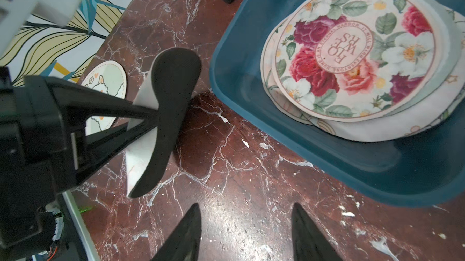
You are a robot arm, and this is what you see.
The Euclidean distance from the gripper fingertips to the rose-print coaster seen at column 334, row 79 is 0.18 m.
